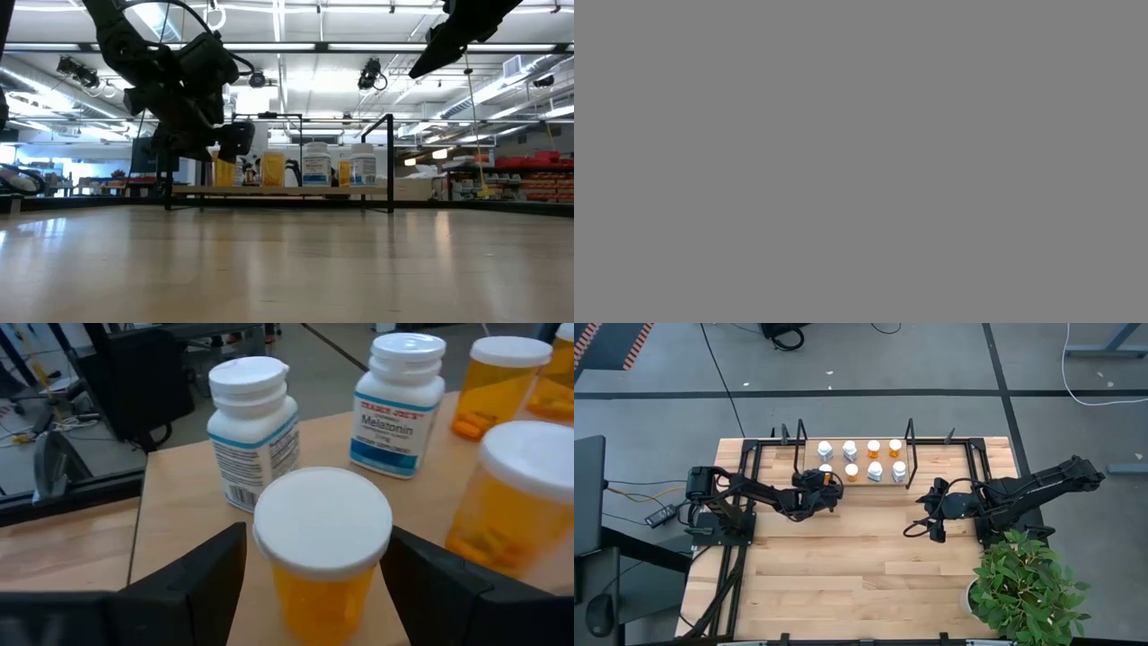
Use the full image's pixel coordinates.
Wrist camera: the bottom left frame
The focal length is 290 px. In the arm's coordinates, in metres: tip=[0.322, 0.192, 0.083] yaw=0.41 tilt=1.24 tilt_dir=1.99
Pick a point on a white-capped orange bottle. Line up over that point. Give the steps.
White-capped orange bottle: pixel (323, 548)
Spot straight below the gripper: (315, 537)
Error right in the image ≈ 0.001 m
Error up in the image ≈ -0.018 m
Image right, in the arm's axes = (cos(yaw), sin(yaw)) = (cos(0.41), sin(0.41)) = (0.917, 0.399)
Image up, in the arm's axes = (-sin(yaw), cos(yaw)) = (-0.399, 0.917)
Move = error right × image right + error up × image up = 0.001 × (0.917, 0.399) + (-0.018) × (-0.399, 0.917) = (0.008, -0.016) m
New position = tip + move = (0.322, 0.192) + (0.008, -0.016) = (0.330, 0.176) m
Length of the move = √(0.008² + (-0.016)²) = 0.018 m
Lined up before moving (within 0.02 m)? 0.018 < 0.02, so yes
